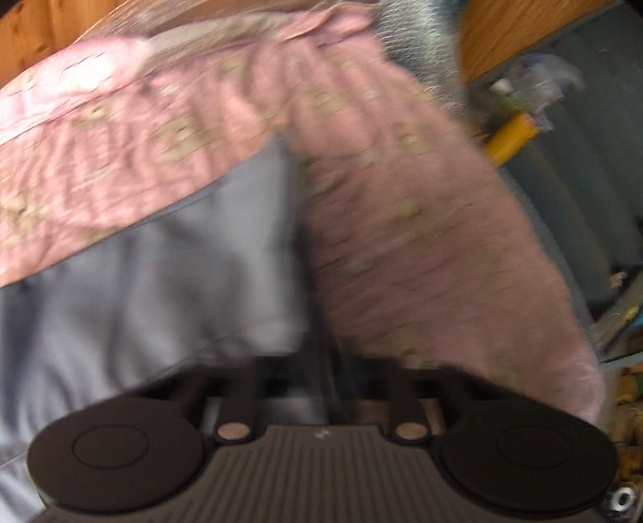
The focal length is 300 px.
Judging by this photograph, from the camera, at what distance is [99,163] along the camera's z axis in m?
0.197

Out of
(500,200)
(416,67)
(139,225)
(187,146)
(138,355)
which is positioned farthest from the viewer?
(416,67)

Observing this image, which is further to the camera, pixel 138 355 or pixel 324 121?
pixel 324 121

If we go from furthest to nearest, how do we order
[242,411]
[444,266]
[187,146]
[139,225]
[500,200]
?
[500,200]
[444,266]
[187,146]
[139,225]
[242,411]

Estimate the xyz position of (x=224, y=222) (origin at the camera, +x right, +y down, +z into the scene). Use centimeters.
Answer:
(-7.3, -3.5, 20.9)

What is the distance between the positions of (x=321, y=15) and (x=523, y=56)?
1.088 m

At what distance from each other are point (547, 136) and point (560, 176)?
187 millimetres

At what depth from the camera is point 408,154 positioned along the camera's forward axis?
0.315 metres

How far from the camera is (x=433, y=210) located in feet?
0.956

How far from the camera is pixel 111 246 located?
0.177 m

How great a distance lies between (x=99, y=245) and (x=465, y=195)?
0.373 metres

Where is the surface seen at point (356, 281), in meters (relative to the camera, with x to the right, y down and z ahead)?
(0.026, 0.009, 0.232)

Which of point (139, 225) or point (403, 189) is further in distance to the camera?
point (403, 189)

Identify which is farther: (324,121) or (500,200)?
(500,200)

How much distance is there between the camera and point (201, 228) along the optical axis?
205 mm

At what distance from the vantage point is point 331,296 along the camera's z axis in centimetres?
22.1

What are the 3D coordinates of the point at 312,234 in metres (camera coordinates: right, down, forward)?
(-0.009, -0.029, 0.236)

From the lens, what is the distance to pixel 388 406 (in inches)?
2.68

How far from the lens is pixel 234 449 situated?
5.4 centimetres

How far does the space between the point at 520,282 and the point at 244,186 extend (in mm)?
317

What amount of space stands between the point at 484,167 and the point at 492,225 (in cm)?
10.9

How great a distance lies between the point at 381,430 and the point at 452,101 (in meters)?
0.542

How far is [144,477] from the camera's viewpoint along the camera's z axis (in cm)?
4.0
